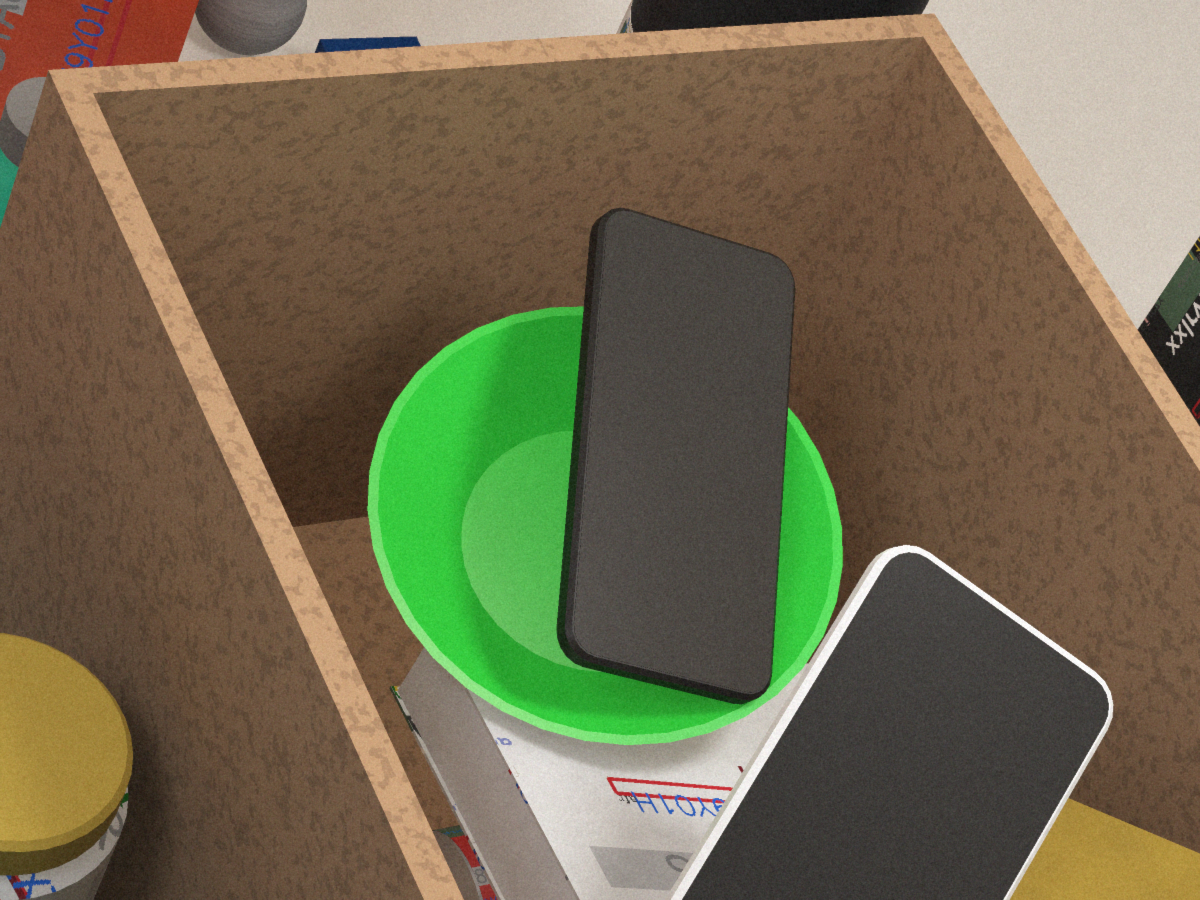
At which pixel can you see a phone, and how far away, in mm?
[677, 459], 1003 mm

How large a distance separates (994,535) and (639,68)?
186mm

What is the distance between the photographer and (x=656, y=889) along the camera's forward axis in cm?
95.9

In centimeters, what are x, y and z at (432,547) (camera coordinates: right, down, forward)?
(-4.9, 2.9, 101.5)

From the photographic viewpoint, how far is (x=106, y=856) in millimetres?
910

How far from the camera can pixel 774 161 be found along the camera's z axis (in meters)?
1.110

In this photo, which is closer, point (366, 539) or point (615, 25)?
point (366, 539)

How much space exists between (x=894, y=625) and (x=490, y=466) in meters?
0.180

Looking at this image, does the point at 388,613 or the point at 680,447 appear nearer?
the point at 680,447

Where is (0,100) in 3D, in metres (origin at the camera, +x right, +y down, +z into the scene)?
(-0.210, -0.123, 1.217)

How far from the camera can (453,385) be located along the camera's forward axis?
1031mm

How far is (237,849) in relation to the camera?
89.9cm

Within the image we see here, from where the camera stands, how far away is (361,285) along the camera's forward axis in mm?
1070

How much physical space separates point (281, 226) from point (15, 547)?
0.403 ft

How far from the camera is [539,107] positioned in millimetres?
1036

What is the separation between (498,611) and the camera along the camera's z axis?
1017 mm

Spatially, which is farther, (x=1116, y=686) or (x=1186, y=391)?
(x=1186, y=391)

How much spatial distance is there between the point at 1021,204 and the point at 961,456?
8.8 centimetres
